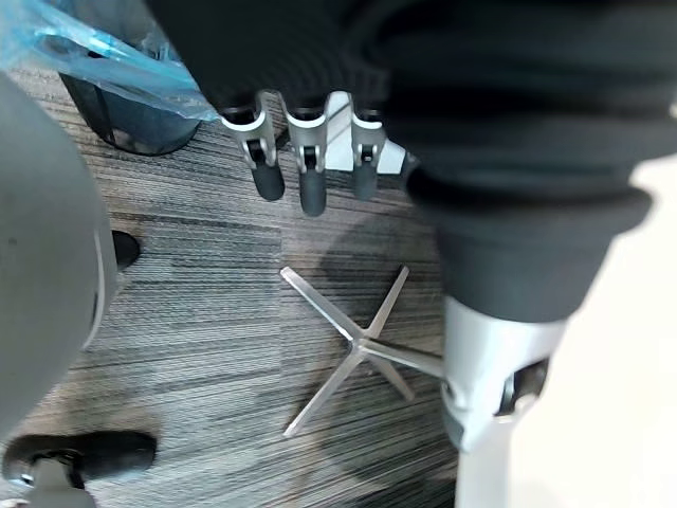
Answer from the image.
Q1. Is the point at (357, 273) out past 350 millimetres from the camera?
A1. Yes

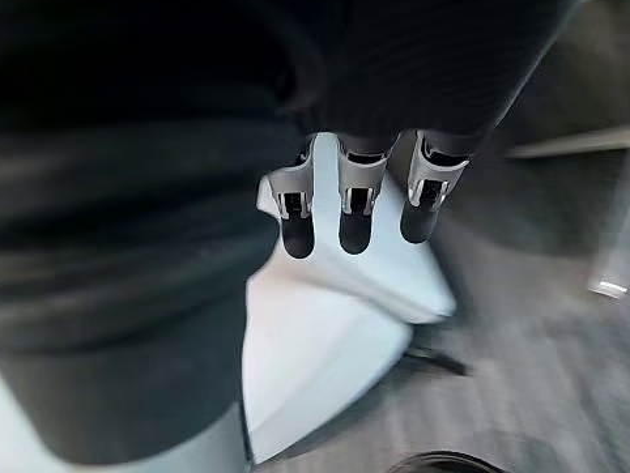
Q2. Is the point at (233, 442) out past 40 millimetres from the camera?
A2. Yes

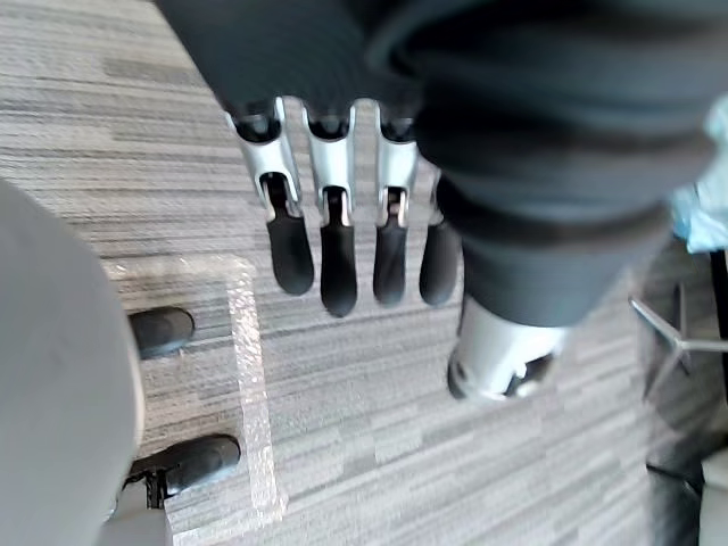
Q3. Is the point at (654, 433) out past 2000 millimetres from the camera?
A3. No

